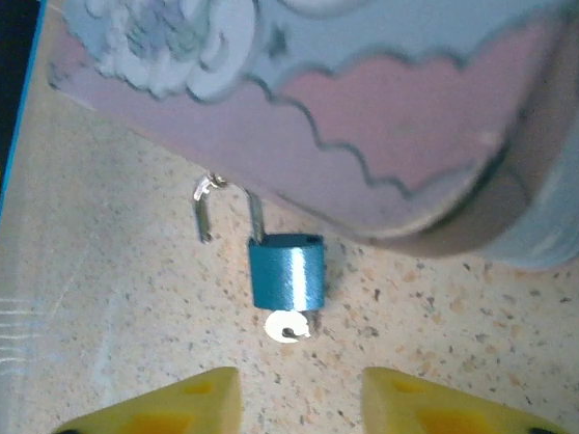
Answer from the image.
Does the pastel tin at (429, 108) lie more than 1 inch away from the gripper's fingertips in a direct line? Return a boolean.
True
is the padlock too far away for the fingertips if they can only reach 1 inch? Return a boolean.
True
For the pale key to end up at the pastel tin at (429, 108), does it shift right or left?
Right.
